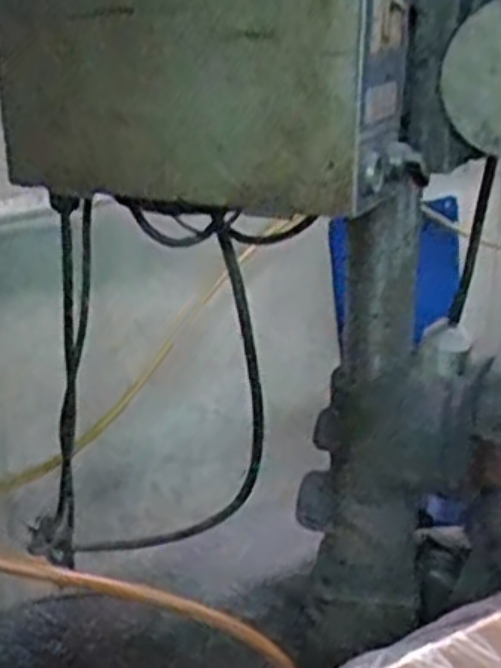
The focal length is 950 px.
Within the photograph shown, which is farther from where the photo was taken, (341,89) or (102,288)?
(102,288)

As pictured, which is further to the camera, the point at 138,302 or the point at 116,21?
the point at 138,302

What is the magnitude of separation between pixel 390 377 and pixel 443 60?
31.2 centimetres

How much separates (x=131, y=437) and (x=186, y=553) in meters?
0.246

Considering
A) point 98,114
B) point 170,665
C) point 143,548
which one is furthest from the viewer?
point 143,548

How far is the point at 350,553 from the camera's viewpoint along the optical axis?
3.166ft

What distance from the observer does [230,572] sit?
1.173m

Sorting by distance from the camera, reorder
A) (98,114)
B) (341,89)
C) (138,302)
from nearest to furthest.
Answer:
1. (341,89)
2. (98,114)
3. (138,302)

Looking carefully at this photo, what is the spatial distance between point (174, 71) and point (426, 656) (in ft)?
1.543

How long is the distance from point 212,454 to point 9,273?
444 mm

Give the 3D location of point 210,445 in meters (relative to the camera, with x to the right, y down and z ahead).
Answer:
(-0.060, 0.168, 1.424)

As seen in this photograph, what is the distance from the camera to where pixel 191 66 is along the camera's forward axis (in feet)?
2.246

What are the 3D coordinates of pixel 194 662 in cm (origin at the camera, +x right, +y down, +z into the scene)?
(-6.1, 35.5, 101.1)

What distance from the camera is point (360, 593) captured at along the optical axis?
0.945m

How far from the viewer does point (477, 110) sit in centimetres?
74.7

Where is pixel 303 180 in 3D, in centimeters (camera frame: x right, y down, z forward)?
(3.7, -10.7, 67.5)

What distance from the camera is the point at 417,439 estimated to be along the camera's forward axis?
956 mm

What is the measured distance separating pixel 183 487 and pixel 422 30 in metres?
0.832

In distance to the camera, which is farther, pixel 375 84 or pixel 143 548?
pixel 143 548

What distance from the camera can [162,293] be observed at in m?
1.302

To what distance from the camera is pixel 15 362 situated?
1.205 metres

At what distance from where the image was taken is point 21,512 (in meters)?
1.220

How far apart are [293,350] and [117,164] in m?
0.697
